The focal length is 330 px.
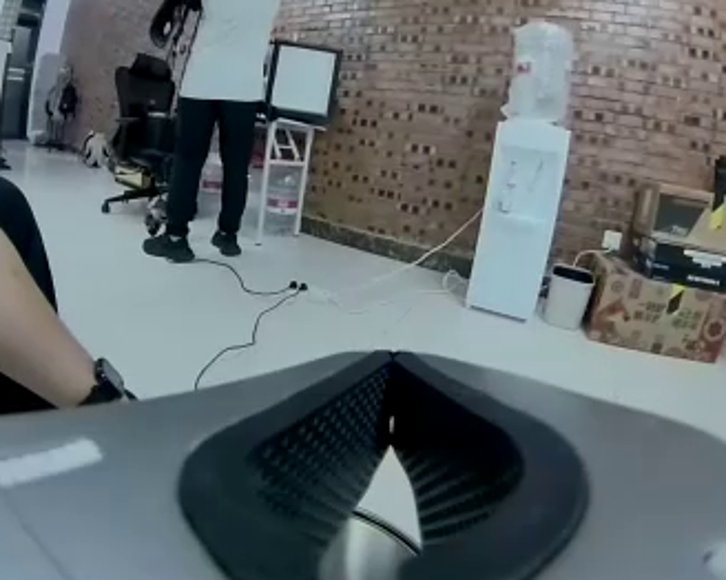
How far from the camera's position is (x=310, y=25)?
1760 millimetres

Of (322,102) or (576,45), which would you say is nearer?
(576,45)

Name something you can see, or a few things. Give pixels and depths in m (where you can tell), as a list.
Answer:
- person [226,76]: 1.228 m
- water dispenser [527,189]

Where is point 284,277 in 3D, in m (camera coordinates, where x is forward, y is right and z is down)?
(1.572, -0.366, -0.050)

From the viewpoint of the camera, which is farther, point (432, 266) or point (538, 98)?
point (432, 266)

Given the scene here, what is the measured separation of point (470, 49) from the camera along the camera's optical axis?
1380 millimetres

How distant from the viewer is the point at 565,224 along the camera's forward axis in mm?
1487

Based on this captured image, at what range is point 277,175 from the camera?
6.444 feet

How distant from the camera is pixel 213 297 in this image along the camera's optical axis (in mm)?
1279

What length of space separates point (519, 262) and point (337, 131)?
4.476 ft

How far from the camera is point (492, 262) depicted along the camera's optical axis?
4.433ft

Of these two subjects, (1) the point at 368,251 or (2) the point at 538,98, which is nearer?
(2) the point at 538,98

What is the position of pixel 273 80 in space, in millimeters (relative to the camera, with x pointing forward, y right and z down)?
(1588, -531, -1128)

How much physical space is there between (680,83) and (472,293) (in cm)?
145.3

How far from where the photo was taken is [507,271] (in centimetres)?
133.3

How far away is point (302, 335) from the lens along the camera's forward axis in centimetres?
115.2

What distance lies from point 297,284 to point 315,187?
0.917m

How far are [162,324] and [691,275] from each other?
1927 millimetres
